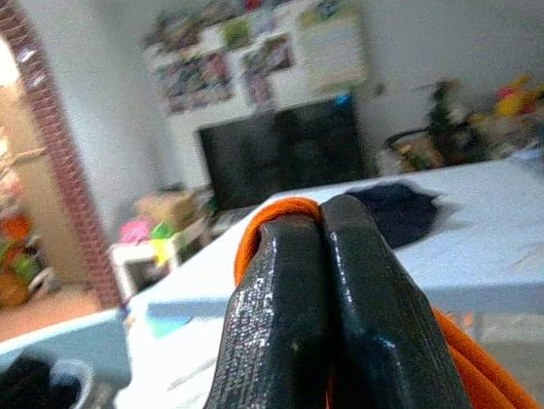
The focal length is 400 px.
Distance from camera: which is greater, the surface at column 276, row 213 or the surface at column 77, row 358?
1. the surface at column 77, row 358 2. the surface at column 276, row 213
1

What's the distance from my viewpoint to the surface at column 463, row 257?
1. 58.8cm 2. 99.8cm 3. 34.7cm
1

Is it the case that the surface at column 527, row 402 lies farther from the camera than the surface at column 113, row 330?
1. Yes 2. No
2

What distance separates the surface at column 340, row 232 from the surface at column 276, row 213?
1.6cm

What's the distance from my viewpoint to the surface at column 340, row 232?
1. 5.1cm 2. 7.5cm
2

how far away is the surface at column 340, row 316 from the camera in this shot
1. 8.6cm 2. 6.1cm 3. 12.1cm
2

Length of the straight line joining the surface at column 113, row 330 and the surface at column 340, row 316?
1. 214.7cm 2. 101.7cm
2

